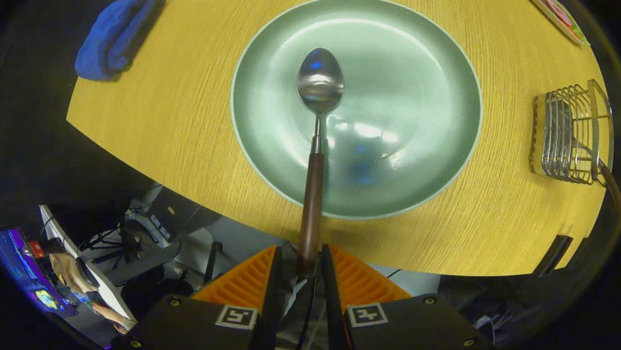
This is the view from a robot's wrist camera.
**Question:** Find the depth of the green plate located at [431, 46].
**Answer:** 6.0in

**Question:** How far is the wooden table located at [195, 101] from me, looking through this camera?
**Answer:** 8.6in

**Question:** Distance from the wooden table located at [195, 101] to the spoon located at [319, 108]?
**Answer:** 5.7in

